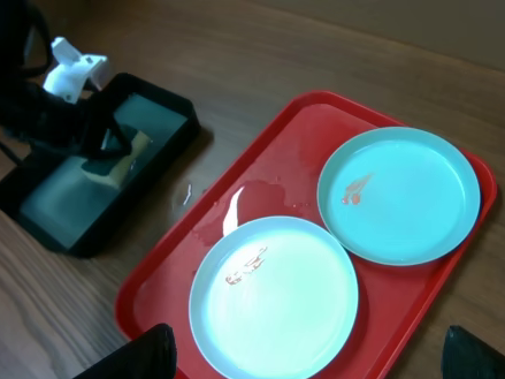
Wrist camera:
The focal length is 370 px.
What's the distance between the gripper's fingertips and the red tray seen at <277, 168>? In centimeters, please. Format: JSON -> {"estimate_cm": 41.4}
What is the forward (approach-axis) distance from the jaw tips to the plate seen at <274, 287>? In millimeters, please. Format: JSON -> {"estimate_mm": 271}
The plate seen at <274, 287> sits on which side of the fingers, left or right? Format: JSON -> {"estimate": "left"}
